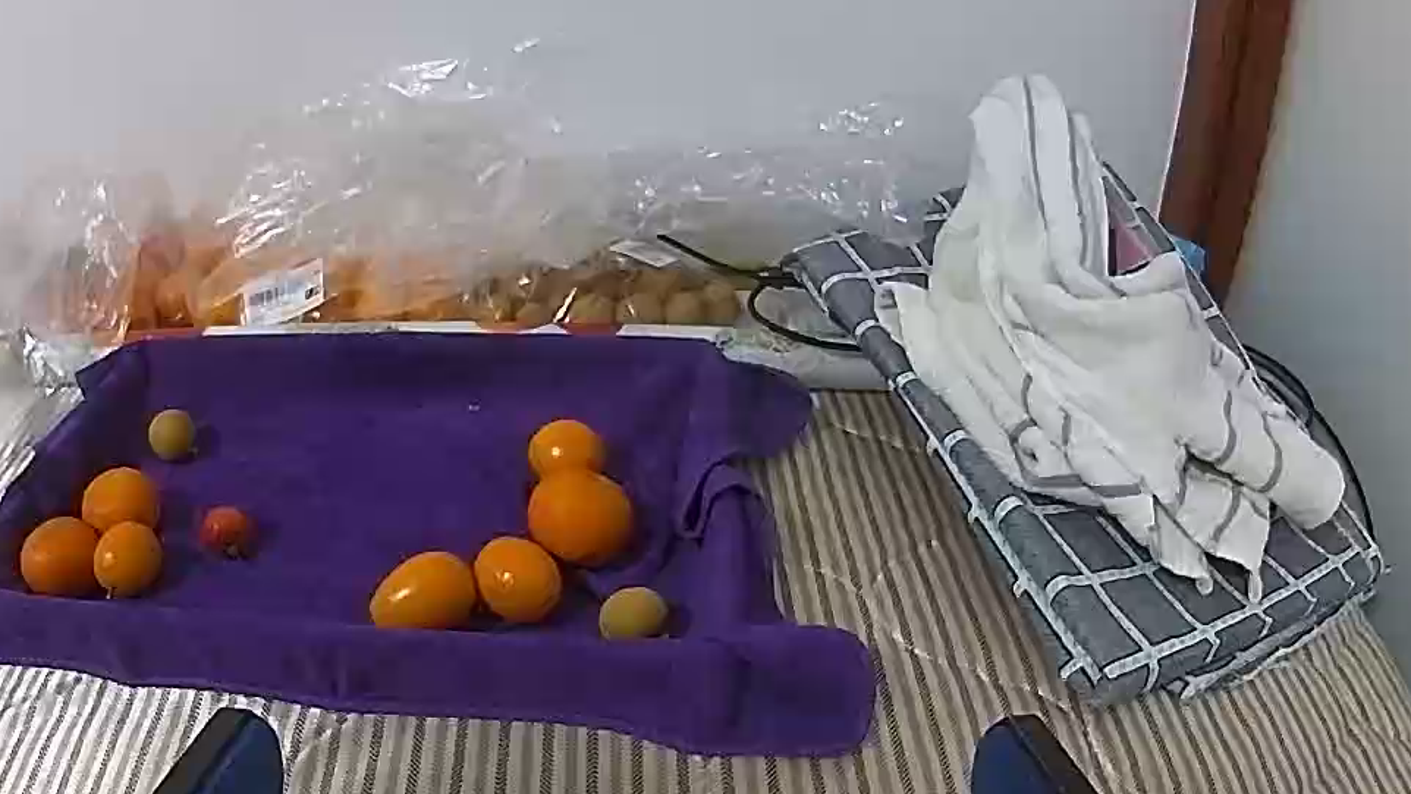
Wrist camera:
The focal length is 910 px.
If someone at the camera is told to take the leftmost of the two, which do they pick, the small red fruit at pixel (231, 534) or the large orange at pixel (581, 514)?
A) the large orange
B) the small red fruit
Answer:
B
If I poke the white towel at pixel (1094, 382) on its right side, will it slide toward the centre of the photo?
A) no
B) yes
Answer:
B
